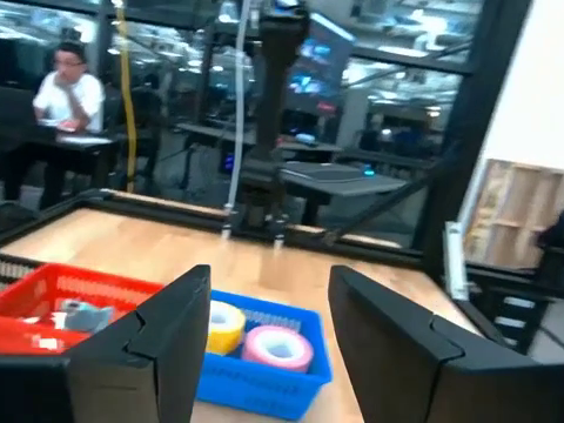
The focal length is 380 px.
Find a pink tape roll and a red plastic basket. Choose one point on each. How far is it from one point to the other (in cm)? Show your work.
Pink tape roll: pixel (277, 348), depth ≈ 34.8 cm
Red plastic basket: pixel (32, 335), depth ≈ 31.5 cm
Gap across the image ≈ 20.9 cm
Depth gap = 34.8 - 31.5 = 3.3 cm
Total distance = √(gap across the image² + depth gap²) = √(20.9² + 3.3²) = 21.2 cm
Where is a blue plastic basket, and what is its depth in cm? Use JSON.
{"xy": [260, 378], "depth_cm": 31.3}
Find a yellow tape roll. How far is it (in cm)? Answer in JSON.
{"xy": [225, 327], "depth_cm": 36.4}
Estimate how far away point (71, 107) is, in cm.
241.9
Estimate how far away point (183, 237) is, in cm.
72.6
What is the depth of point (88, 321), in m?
0.350
